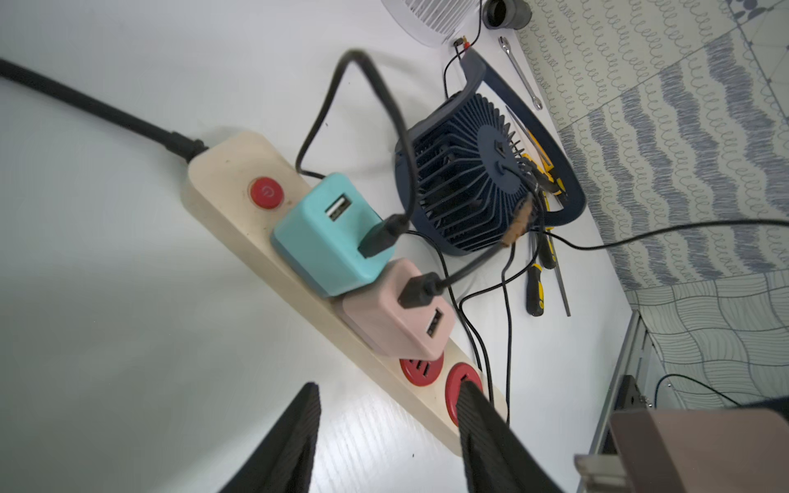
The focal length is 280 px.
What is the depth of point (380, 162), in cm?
24.2
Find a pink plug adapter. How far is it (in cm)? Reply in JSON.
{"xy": [404, 332], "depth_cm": 11.7}
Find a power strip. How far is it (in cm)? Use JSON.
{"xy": [226, 170], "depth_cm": 13.5}
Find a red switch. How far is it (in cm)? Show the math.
Pixel: (267, 194)
Edges: (255, 204), (277, 182)
Size in pixels = sqrt((277 - 255)^2 + (204 - 182)^2) = 31 px
True size: about 1.6 cm
Distance from the camera = focal length * true size / size in pixels = 280 * 1.6 / 31 = 14.5 cm
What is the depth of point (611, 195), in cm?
57.1
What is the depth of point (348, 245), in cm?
10.6
